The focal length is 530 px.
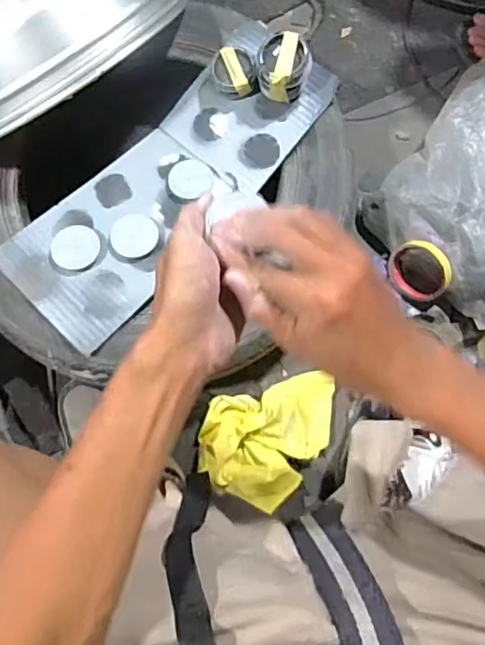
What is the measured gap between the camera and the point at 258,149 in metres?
0.67

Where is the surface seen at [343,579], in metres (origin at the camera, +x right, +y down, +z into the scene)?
(0.067, 0.167, 0.407)

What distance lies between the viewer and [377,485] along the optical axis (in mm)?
492

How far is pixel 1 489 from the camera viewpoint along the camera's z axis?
1.337 ft

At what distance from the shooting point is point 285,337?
0.37m

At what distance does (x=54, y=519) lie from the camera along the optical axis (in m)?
0.33

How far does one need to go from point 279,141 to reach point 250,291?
384mm

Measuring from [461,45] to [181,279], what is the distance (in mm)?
762

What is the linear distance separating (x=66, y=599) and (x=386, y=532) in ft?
0.80

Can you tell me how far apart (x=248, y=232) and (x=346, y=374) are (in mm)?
112

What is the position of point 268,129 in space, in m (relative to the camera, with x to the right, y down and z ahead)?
(0.035, -0.260, 0.668)

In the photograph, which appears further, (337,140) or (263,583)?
(337,140)

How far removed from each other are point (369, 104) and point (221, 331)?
649mm

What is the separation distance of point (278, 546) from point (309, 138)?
46.4 centimetres

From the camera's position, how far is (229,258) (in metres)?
0.36

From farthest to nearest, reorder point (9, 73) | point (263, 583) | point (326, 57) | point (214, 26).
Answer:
point (326, 57)
point (214, 26)
point (9, 73)
point (263, 583)

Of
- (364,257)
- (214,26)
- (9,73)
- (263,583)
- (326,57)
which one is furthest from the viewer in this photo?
(326,57)

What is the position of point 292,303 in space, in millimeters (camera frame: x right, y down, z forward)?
(31, -16, 343)

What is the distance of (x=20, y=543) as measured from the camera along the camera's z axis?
0.34 meters

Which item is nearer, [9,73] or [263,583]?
[263,583]

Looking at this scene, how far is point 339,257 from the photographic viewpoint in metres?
0.34

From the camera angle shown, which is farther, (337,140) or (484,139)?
(484,139)

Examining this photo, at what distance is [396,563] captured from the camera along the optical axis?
431 mm
